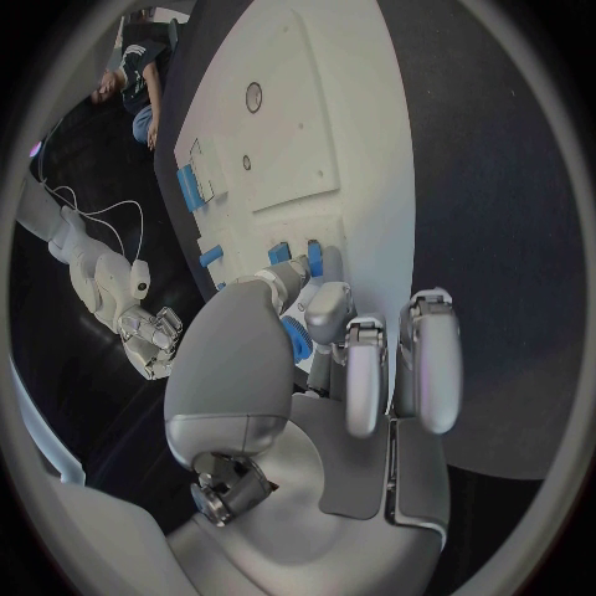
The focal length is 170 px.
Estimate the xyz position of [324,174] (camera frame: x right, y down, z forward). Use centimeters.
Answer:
(1.7, -6.9, 10.5)

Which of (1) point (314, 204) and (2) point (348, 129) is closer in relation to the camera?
(2) point (348, 129)

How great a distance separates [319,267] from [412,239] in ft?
0.233

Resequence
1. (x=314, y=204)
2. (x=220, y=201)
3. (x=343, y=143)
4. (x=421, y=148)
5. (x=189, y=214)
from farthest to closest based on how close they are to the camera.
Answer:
(x=189, y=214)
(x=220, y=201)
(x=314, y=204)
(x=343, y=143)
(x=421, y=148)

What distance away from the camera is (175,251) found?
826mm

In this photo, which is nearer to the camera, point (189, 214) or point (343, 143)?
point (343, 143)

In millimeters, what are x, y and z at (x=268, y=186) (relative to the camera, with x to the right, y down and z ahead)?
(-29, -81, 140)

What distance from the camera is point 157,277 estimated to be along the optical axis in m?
0.823

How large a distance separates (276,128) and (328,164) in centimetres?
5.2

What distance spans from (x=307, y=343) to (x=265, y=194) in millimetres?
155

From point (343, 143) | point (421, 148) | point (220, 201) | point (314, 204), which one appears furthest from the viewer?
point (220, 201)

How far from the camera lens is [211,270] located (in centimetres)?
32.7

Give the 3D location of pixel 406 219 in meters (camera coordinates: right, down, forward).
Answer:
(0.069, -0.041, 0.092)

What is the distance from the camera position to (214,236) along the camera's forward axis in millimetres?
265

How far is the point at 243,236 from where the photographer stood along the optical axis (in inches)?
8.24

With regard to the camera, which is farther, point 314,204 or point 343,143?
point 314,204

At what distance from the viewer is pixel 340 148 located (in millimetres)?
94

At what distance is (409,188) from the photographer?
0.082 m

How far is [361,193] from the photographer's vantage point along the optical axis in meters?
0.101

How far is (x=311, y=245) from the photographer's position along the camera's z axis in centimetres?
13.2

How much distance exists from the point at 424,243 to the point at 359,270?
0.053 m

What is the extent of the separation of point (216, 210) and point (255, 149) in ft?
0.432

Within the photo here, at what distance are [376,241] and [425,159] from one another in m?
0.056
